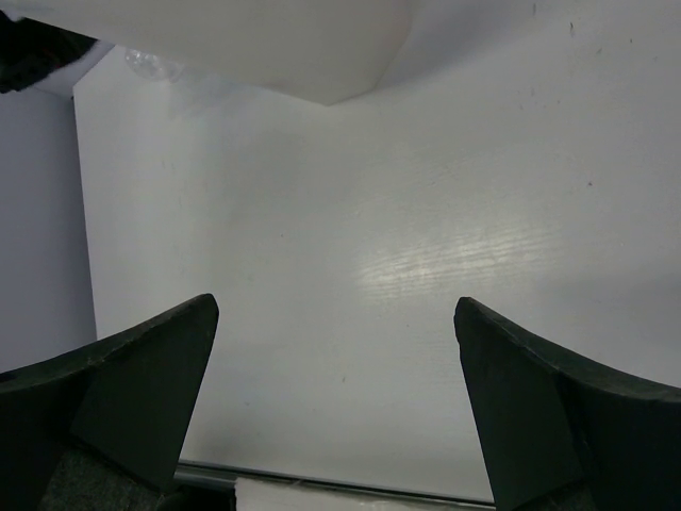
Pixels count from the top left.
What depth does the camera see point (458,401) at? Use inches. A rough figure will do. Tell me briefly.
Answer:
Depth: 15 in.
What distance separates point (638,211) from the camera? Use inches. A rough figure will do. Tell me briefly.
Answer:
That's 12 in.
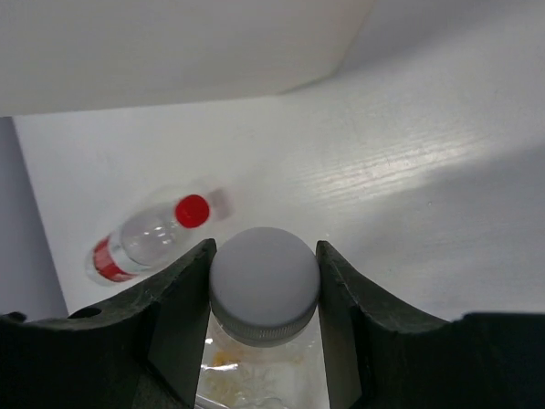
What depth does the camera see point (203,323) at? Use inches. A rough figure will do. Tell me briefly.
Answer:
Depth: 5 in.
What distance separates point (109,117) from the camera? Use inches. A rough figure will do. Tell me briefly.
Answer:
That's 18 in.
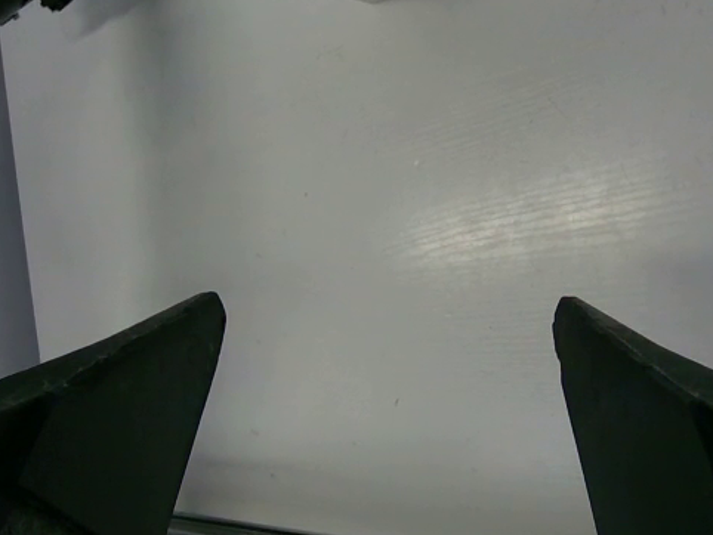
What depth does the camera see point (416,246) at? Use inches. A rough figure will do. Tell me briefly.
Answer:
Depth: 16 in.
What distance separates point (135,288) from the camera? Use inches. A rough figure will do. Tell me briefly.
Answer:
That's 25 in.
